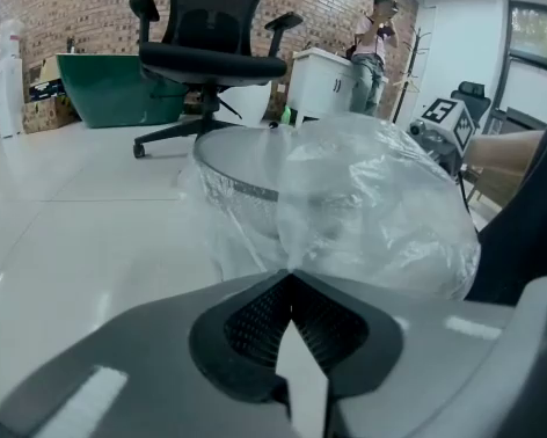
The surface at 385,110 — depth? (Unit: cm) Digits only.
203.7

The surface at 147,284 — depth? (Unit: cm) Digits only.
31.9

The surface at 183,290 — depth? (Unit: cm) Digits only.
32.9

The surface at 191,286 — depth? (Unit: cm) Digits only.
33.9

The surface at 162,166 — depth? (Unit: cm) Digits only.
67.4

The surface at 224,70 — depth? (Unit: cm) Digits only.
41.0

